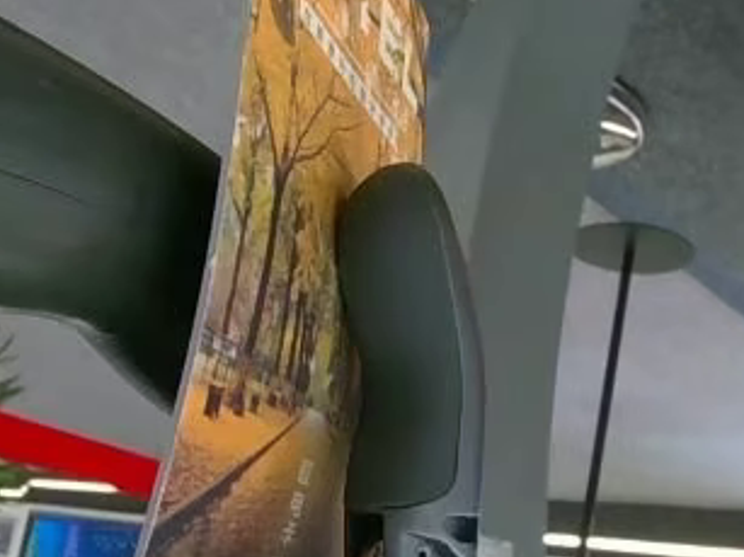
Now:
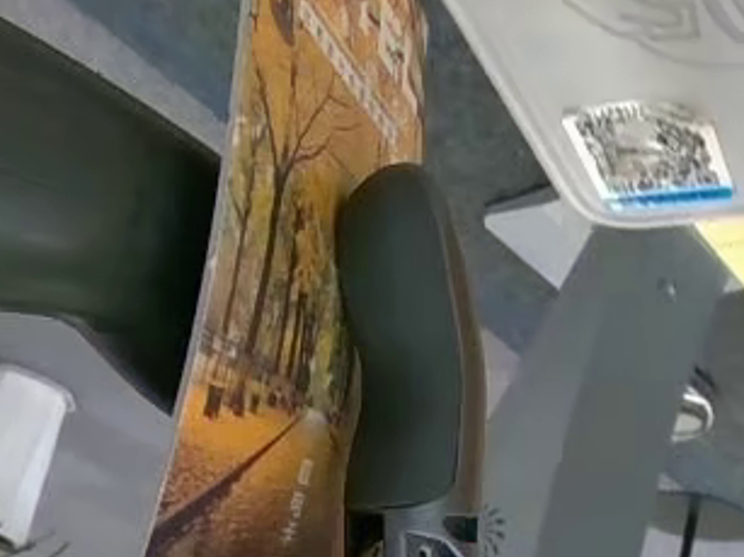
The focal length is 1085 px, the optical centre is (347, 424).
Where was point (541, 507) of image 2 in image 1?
[468, 212]
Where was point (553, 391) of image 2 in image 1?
[475, 97]
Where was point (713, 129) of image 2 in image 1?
out of view
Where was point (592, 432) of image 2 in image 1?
[516, 136]
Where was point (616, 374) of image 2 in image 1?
[537, 76]
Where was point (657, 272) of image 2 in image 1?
out of view
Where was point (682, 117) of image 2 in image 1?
out of view
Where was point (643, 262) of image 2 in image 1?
out of view
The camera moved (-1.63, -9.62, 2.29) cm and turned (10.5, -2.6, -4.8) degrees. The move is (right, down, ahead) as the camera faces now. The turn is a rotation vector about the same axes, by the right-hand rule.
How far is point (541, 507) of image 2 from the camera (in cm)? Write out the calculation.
Same point in image 1: (468, 212)
Lens distortion: small
Corrected for the turn = (468, 212) rotated by (-10.5, 2.6, 4.8) degrees = (525, 425)
Parallax in y = 425 - 507 = -82 px
Pixels from centre = 425 - 424 = 1 px
Depth = (focal length * move down - pixels from centre * move ahead) / parallax = (1085 * (-9.62) - 1 * 2.29) / (-82) = (-10437.7 - 2.29) / (-82) = -10439.99 / (-82) = 127.3 cm
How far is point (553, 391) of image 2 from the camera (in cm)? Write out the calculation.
Same point in image 1: (475, 97)
Lens distortion: small
Corrected for the turn = (475, 97) rotated by (-10.5, 2.6, 4.8) degrees = (538, 316)
Parallax in y = 316 - 391 = -75 px
Pixels from centre = 316 - 424 = -108 px
Depth = (focal length * move down - pixels from centre * move ahead) / parallax = (1085 * (-9.62) - (-108) * 2.29) / (-75) = (-10437.7 - (-247.32)) / (-75) = -10190.38 / (-75) = 135.9 cm
